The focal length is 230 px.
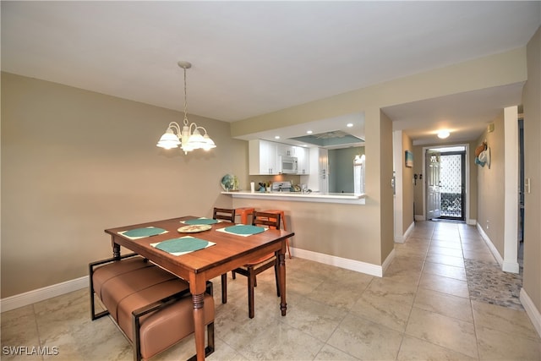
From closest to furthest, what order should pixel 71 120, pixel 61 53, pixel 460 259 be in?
pixel 61 53
pixel 71 120
pixel 460 259

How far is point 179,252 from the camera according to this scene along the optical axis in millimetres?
1616

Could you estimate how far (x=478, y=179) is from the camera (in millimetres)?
5379

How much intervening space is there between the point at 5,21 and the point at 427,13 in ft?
9.78

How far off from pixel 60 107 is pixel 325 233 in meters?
3.68

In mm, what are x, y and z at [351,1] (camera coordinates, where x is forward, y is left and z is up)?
(1496, -527, 1170)

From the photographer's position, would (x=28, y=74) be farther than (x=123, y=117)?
No

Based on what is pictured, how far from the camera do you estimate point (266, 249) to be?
6.27 ft

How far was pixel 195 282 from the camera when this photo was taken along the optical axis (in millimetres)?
1408

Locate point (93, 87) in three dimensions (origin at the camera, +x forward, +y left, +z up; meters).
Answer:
(2.76, 2.14, 1.12)

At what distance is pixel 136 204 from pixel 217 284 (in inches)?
63.6

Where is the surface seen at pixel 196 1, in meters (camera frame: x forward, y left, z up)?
(1.48, 0.48, 1.16)

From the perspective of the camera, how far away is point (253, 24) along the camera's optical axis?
1.71 meters

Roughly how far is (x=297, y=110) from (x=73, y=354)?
3.54 m

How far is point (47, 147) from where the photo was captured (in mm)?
2576

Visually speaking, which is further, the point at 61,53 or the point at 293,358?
the point at 61,53

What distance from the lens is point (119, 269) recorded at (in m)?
2.06

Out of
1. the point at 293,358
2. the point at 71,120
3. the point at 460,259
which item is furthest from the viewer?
the point at 460,259

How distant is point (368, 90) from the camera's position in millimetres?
2857

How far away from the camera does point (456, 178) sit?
7.14 m

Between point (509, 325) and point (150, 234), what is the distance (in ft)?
10.4

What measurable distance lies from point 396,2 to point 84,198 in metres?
3.64
